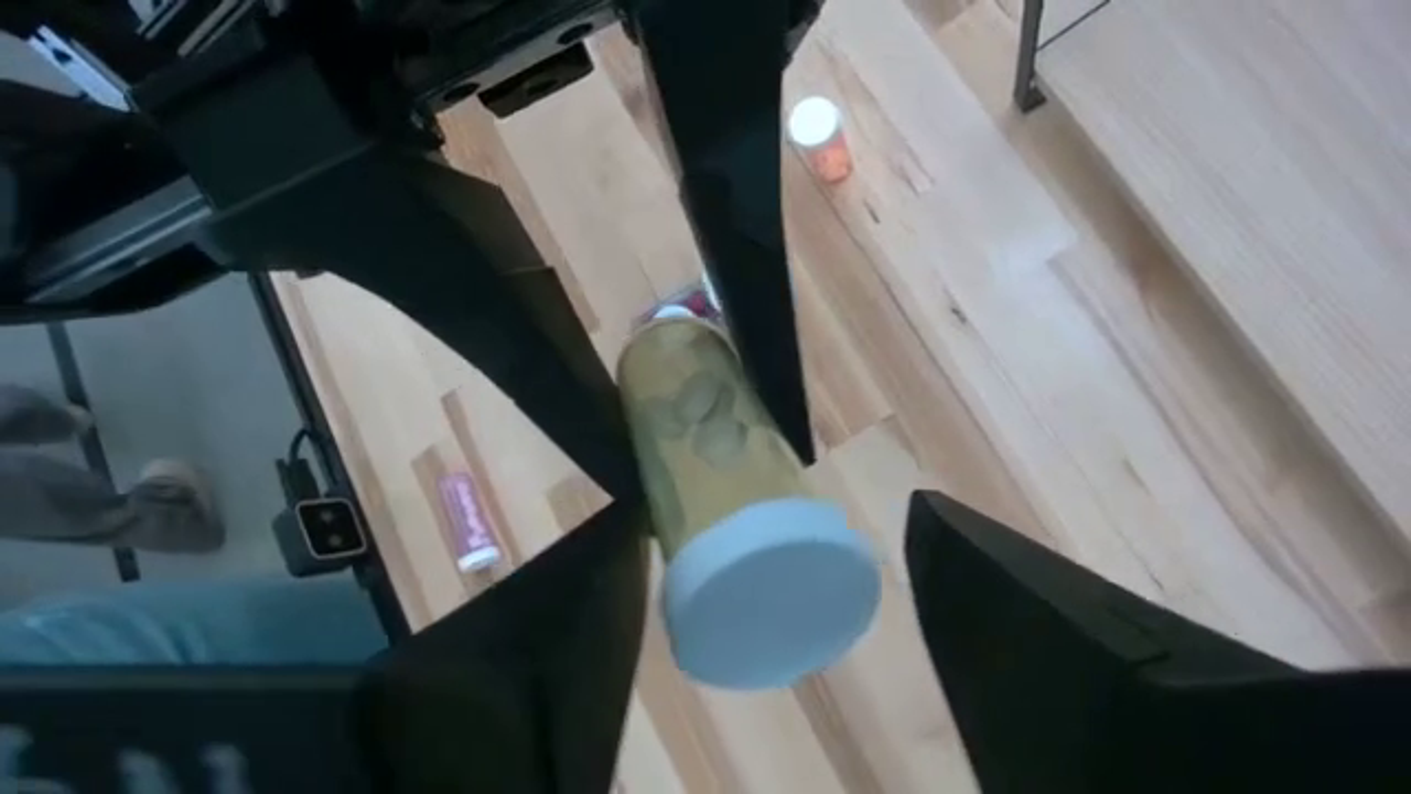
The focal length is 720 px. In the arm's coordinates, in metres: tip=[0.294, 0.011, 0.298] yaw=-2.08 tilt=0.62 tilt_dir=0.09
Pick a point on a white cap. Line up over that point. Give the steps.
White cap: at (772, 585)
Where the gripper would land: (780, 523)
Offset right in the image ≈ 0.005 m
Offset up in the image ≈ -0.007 m
Image right, in the arm's axes = (cos(yaw), sin(yaw)) = (cos(-2.08), sin(-2.08)) = (-0.487, -0.873)
Image up, in the arm's axes = (-sin(yaw), cos(yaw)) = (0.873, -0.487)
Move = offset right × image right + offset up × image up = 0.005 × (-0.487, -0.873) + (-0.007) × (0.873, -0.487) = (-0.009, -0.001) m
New position = tip + move = (0.294, 0.011) + (-0.009, -0.001) = (0.285, 0.010) m
Distance to move = √((-0.009)² + (-0.001)²) = 0.009 m
Lined up to begin with (within 0.02 m)? 0.009 < 0.02, so yes
